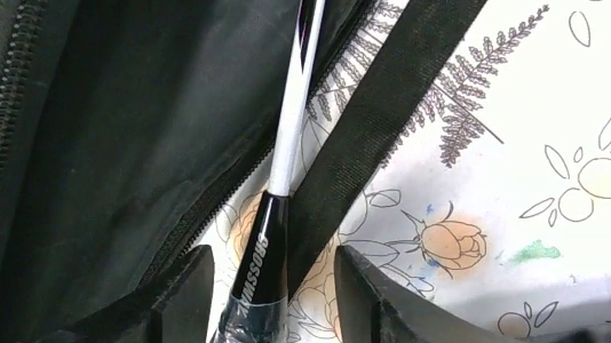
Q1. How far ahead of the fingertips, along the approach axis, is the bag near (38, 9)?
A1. 1.2 centimeters

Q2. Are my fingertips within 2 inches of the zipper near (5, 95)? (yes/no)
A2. no

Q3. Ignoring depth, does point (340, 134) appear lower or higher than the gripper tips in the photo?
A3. higher

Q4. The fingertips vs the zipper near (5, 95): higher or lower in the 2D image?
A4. lower

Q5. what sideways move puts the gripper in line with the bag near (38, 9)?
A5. 4.9 centimeters left

